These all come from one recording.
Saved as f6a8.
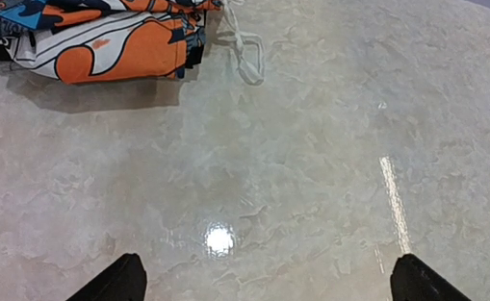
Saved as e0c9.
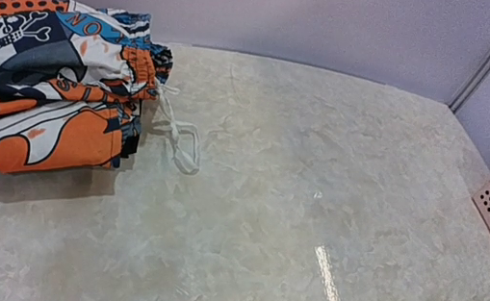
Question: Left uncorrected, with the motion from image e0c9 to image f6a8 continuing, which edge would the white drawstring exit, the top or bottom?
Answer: top

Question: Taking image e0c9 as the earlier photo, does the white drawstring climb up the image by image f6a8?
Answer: yes

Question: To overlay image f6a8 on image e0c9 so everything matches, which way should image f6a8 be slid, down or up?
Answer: down

